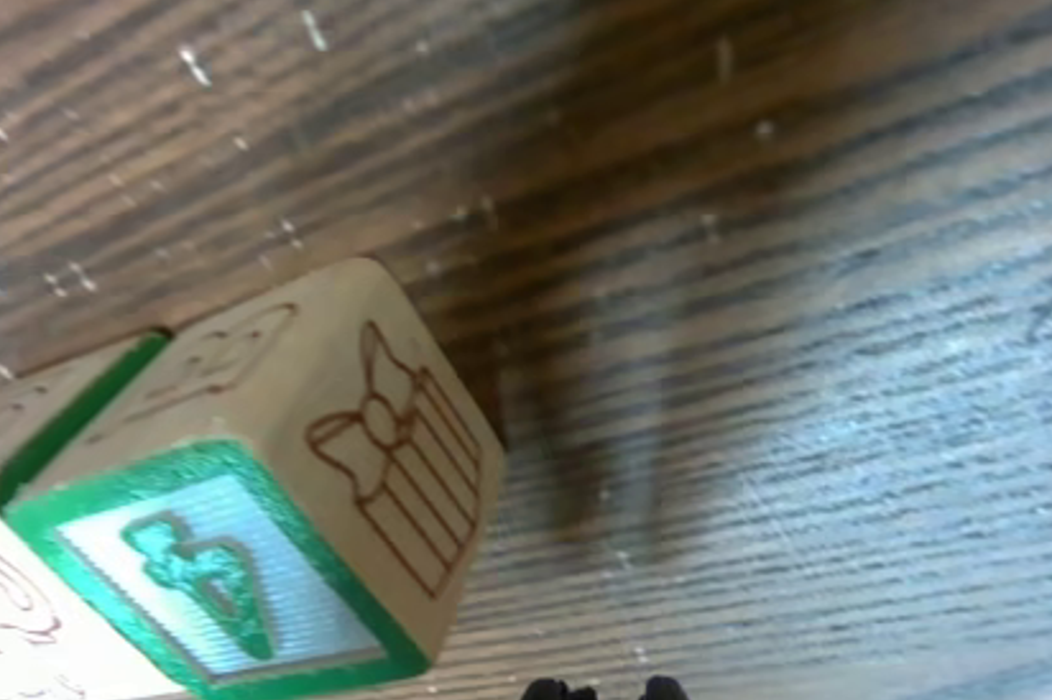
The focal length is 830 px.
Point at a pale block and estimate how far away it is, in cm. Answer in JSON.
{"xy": [259, 509], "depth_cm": 6.7}
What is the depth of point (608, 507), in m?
0.10
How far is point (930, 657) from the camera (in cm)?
10.7
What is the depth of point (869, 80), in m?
0.07
